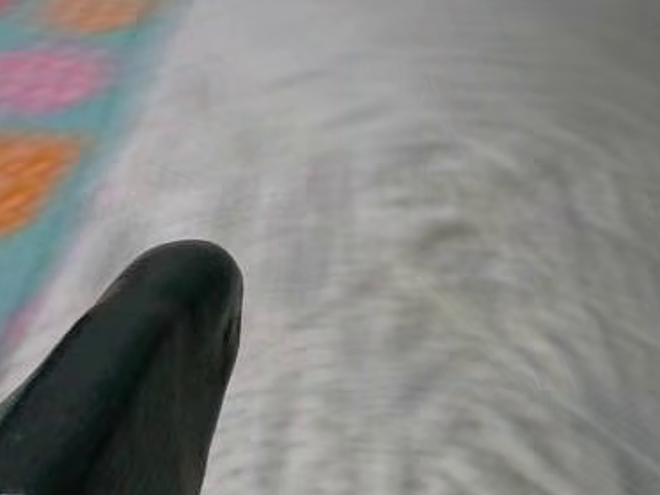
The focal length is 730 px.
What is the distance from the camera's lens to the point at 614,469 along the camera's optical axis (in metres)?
0.436

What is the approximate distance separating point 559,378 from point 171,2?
0.669 meters

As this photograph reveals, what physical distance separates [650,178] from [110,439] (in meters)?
0.698

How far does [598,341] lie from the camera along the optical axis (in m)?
0.515

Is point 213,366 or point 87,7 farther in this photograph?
point 87,7

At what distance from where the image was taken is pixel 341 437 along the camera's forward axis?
0.456 meters

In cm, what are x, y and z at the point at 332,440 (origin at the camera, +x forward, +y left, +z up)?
(45.4, -0.3, -12.1)

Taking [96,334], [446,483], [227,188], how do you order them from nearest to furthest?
[96,334], [446,483], [227,188]

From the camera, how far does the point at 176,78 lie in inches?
30.60

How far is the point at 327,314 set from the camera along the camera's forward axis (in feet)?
1.749

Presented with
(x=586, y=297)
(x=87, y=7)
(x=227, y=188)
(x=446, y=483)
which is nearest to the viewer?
(x=446, y=483)

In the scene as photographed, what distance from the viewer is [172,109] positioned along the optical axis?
73.7cm

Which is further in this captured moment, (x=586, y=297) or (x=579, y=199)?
(x=579, y=199)

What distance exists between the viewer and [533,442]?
0.451 m

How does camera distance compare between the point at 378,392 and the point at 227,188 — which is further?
the point at 227,188

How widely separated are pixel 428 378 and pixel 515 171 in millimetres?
270

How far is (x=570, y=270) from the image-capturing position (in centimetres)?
57.0

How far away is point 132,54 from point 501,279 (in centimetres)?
48.9

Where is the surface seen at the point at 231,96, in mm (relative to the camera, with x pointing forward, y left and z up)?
(756, 98, 154)

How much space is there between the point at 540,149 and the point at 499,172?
6.5cm

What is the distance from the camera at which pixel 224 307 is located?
96mm

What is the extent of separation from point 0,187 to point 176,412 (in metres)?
0.611

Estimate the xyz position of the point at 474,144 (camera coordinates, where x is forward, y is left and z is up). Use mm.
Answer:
(707, -145, 103)
